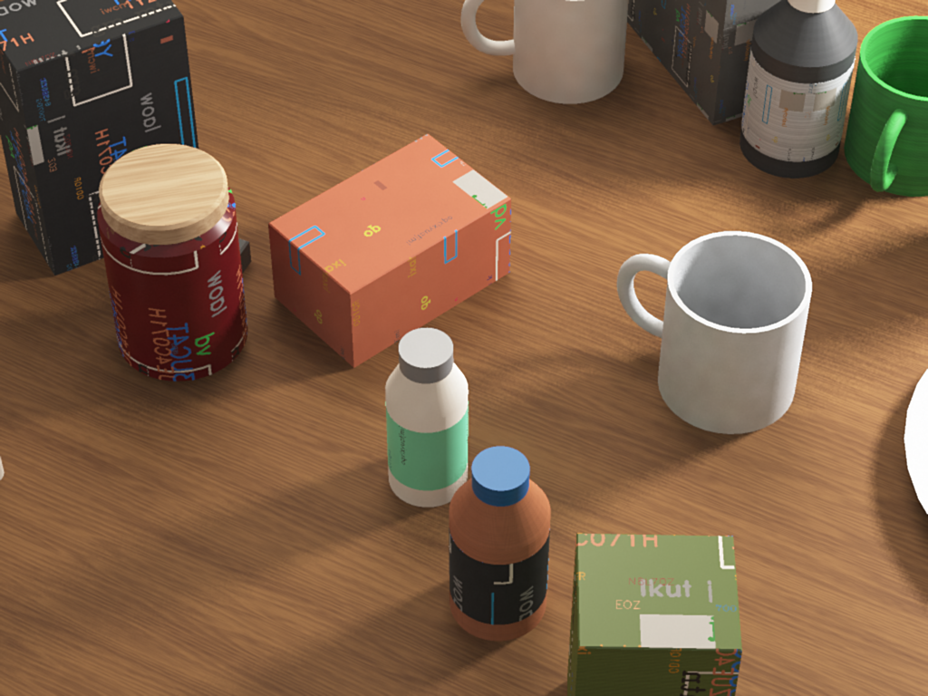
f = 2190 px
the box at 654,616 camera distance: 105 cm
distance camera to the bottle at 498,547: 114 cm
the jar at 172,262 distance from lens: 125 cm
the box at 654,616 / the bottle at 498,547 distance: 12 cm
nearer item, the surface at 581,511 vs the surface at 612,642: the surface at 612,642
